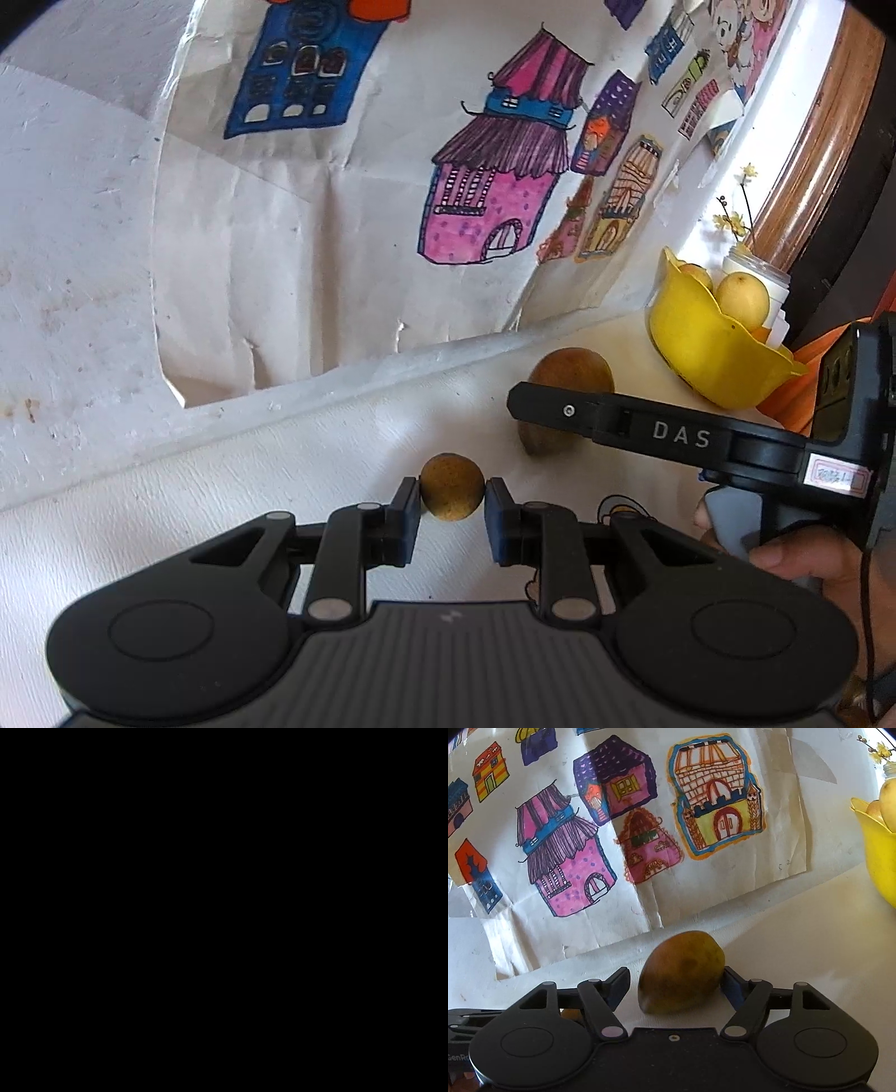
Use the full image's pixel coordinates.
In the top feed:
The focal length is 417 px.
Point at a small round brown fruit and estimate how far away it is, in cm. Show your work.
Pixel: (451, 486)
Edge pixels: (452, 453), (452, 520)
Apparent span = 520 - 453 = 67 px
Physical span ~ 2.4 cm
Depth = focal length * physical span / apparent span = 417 * 2.4 / 67 = 14.9 cm
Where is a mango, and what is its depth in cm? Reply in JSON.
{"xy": [572, 369], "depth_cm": 20.7}
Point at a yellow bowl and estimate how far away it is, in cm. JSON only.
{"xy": [706, 347], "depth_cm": 34.6}
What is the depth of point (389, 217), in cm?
13.5
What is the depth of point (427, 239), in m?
0.155
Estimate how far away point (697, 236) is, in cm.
43.9
